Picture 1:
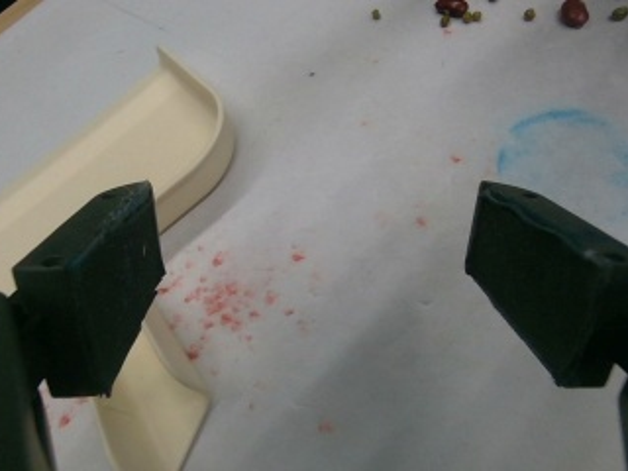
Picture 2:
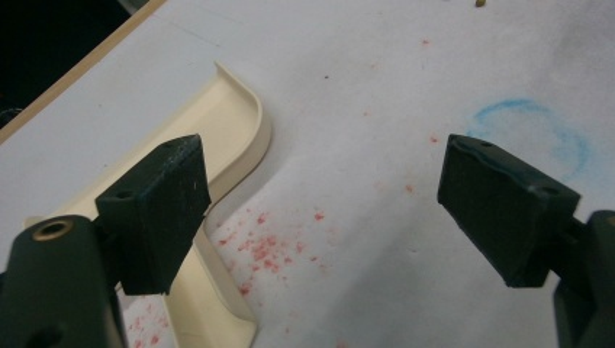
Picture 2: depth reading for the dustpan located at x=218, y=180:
0.172 m
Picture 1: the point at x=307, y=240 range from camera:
0.160 m
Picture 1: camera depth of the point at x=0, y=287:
0.184 m
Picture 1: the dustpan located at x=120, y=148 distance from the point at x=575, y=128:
0.199 m
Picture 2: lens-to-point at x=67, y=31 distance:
1.349 m
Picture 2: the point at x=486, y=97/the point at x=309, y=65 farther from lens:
the point at x=309, y=65
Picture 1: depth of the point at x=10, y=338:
0.059 m
